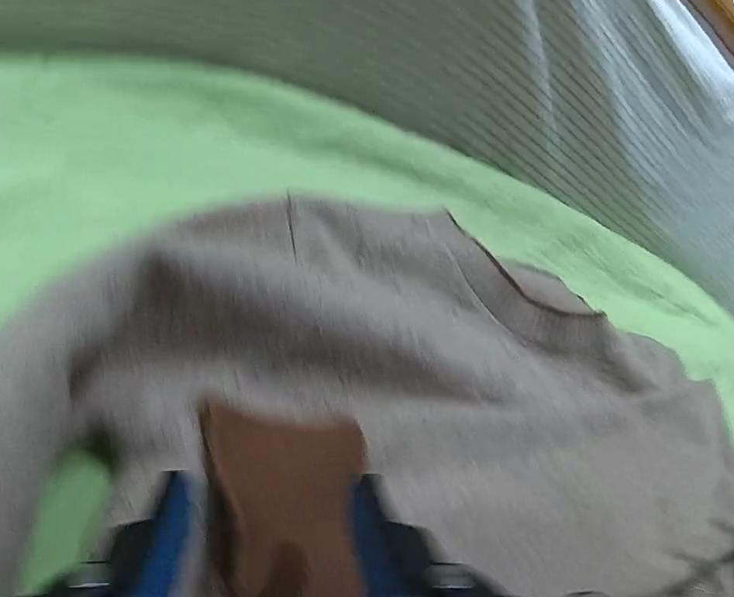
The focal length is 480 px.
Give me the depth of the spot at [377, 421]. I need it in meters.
It's 0.192 m away.

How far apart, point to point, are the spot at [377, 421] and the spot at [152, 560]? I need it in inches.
Somewhere around 5.0 in.

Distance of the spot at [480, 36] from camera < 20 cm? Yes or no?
no

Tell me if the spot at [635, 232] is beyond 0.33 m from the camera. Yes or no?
yes

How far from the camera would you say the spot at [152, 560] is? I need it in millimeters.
Looks like 73 mm.

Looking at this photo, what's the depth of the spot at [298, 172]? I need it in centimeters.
31.8 cm, roughly.

